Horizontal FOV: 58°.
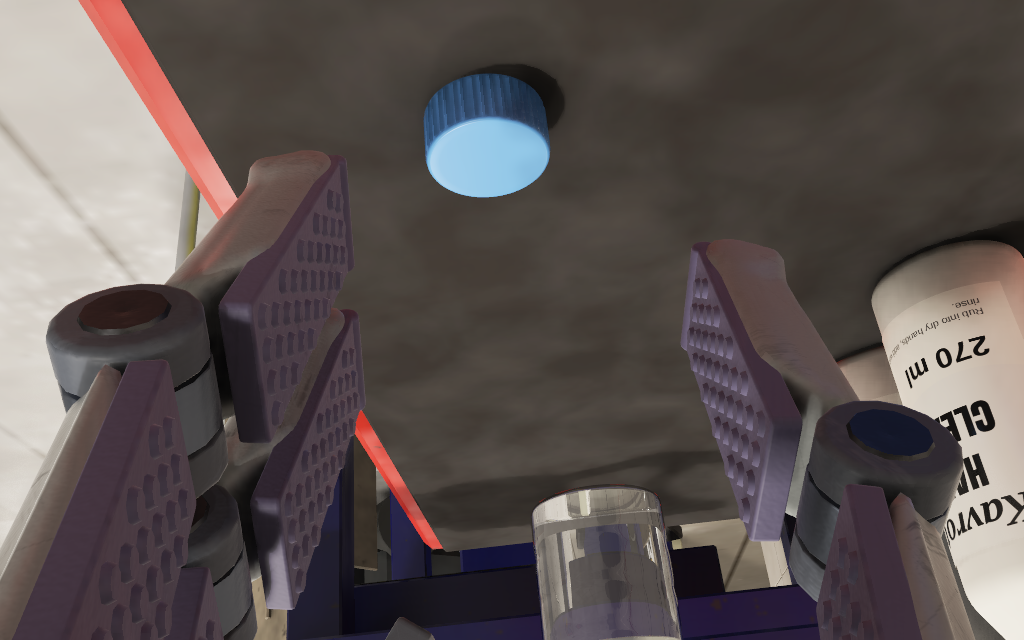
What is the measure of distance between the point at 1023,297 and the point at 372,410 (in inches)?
10.51

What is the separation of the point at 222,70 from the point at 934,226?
0.24m

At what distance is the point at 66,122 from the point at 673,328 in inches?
51.08

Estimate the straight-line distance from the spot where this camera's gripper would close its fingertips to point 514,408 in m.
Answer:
0.31

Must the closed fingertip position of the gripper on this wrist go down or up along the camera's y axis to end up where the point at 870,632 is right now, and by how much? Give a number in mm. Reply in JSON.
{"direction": "down", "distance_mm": 22}

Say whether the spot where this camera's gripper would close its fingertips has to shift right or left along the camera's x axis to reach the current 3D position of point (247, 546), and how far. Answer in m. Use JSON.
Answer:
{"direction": "left", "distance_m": 0.035}

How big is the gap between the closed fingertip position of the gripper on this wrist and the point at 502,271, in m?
0.20

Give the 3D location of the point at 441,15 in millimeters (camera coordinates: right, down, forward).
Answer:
(-17, -75, 228)

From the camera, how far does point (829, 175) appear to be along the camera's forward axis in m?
0.30

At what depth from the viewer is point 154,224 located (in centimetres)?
163.9

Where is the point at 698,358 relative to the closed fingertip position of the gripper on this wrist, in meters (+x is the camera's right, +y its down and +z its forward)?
(0.026, 0.002, 0.004)

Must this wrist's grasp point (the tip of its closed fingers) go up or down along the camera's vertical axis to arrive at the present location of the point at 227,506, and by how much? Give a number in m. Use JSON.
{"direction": "down", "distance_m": 0.018}

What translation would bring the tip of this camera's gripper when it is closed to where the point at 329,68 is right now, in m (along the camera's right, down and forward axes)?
(-0.048, -0.069, 0.107)

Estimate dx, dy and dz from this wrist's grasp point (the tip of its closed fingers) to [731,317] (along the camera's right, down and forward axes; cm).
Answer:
(2.8, -0.4, -1.1)

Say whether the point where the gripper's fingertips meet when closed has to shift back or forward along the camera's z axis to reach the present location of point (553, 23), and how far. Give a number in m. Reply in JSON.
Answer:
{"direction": "forward", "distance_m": 0.101}

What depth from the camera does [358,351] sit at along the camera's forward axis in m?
0.15

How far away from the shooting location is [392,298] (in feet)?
1.12

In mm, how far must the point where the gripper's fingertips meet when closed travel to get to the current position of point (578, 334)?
247

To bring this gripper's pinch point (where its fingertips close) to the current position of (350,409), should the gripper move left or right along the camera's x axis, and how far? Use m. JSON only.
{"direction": "left", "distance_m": 0.026}

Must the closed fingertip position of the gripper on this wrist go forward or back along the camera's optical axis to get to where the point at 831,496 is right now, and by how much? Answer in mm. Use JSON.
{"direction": "back", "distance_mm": 36}
